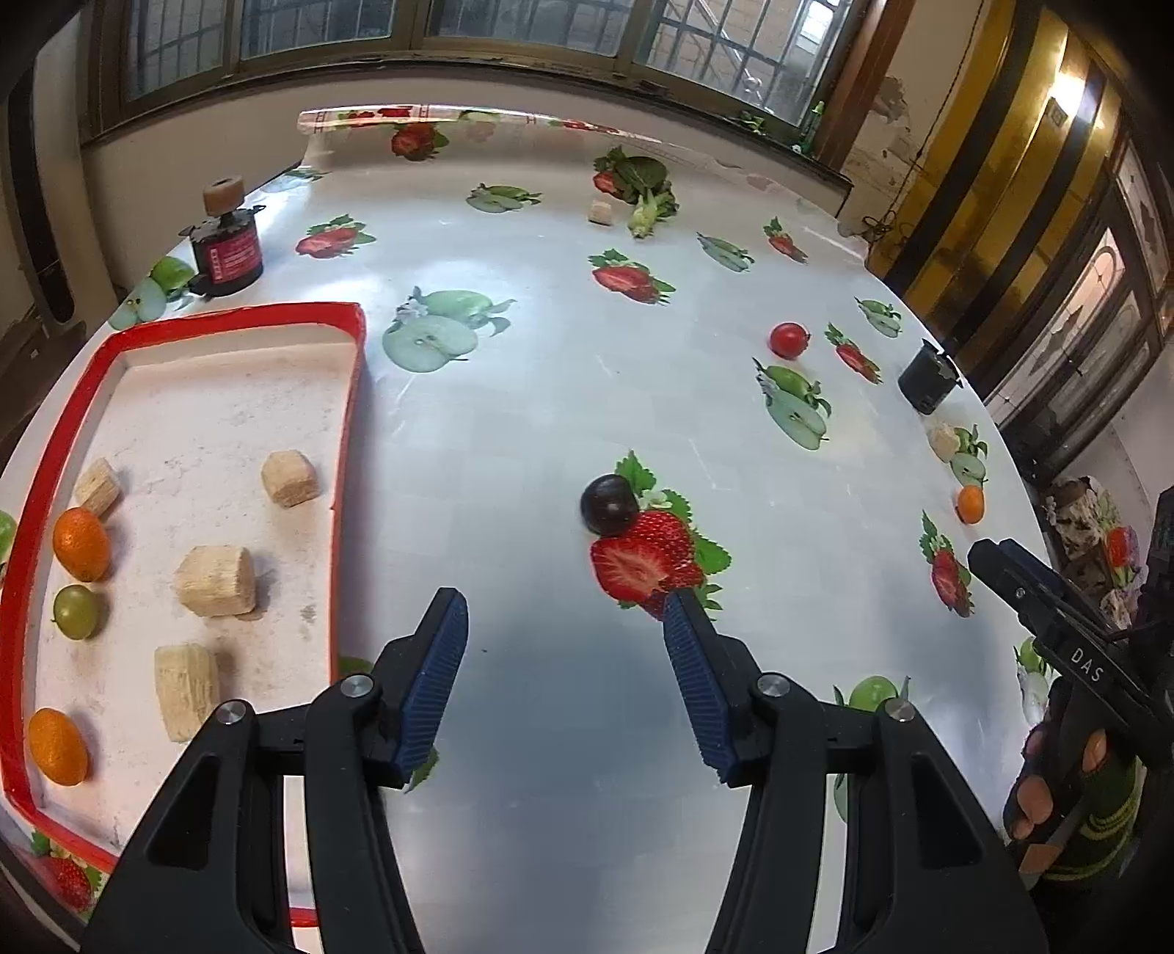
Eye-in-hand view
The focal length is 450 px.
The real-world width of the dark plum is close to 3cm.
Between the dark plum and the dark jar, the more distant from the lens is the dark jar.
